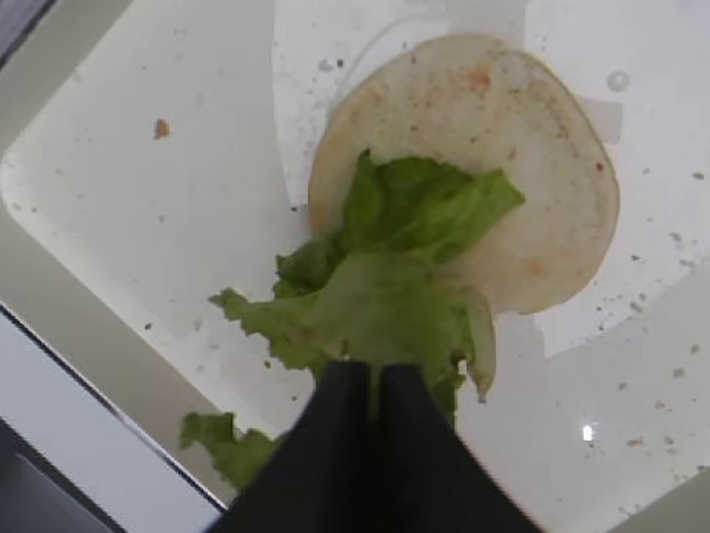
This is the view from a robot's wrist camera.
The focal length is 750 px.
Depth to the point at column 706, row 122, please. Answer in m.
0.213

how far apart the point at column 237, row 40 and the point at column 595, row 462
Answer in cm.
18.0

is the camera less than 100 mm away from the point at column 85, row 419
no

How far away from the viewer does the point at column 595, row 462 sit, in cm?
25.7

